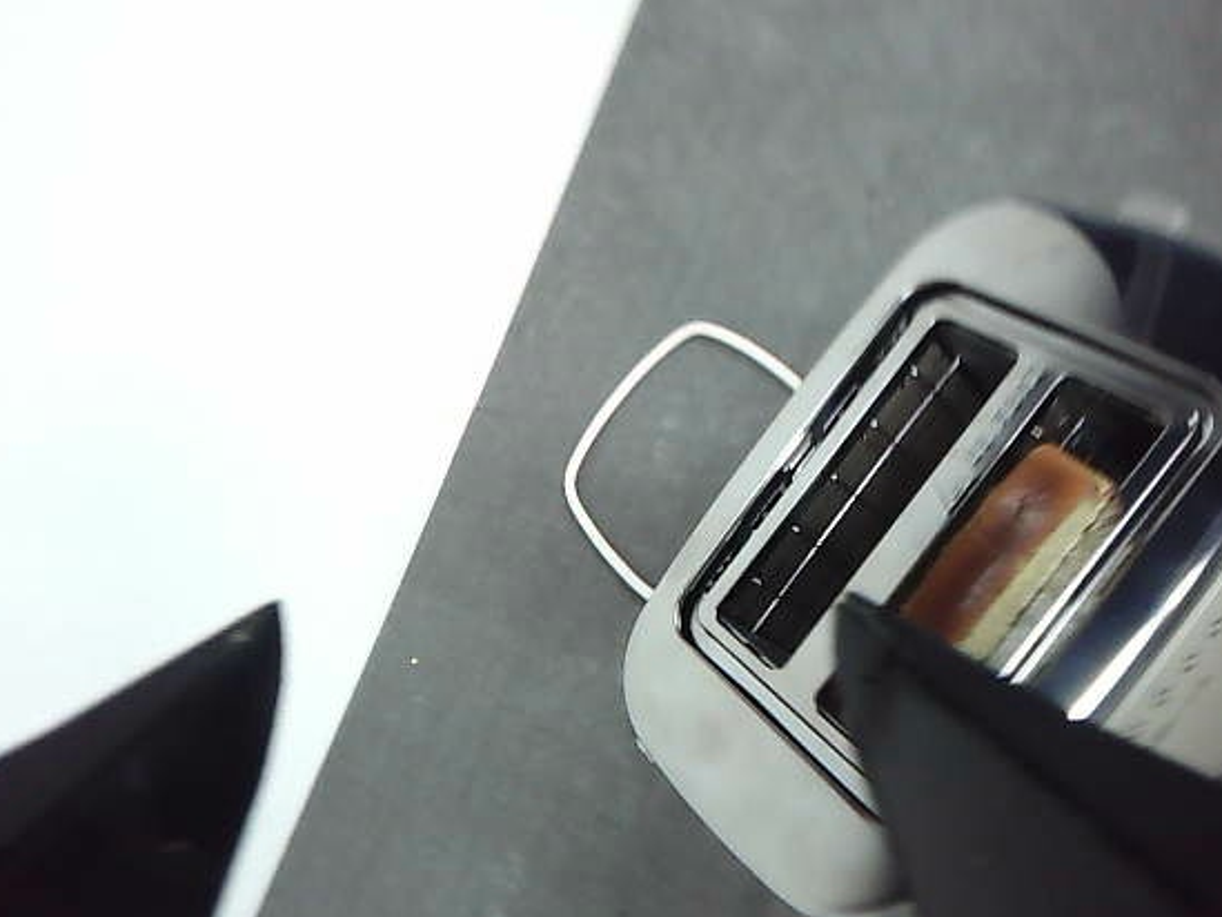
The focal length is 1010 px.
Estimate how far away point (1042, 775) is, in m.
0.085
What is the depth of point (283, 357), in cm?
66.0
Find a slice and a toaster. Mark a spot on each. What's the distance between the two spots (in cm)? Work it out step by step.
Slice: at (1049, 513), depth ≈ 29.9 cm
Toaster: at (1036, 326), depth ≈ 34.9 cm
Difference in the image plane ≈ 6.3 cm
Depth difference = 34.9 − 29.9 = 5.0 cm
Total distance = √(difference in the image plane² + depth difference²) = √(6.3² + 5.0²) = 8.0 cm
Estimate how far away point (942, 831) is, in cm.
10.2
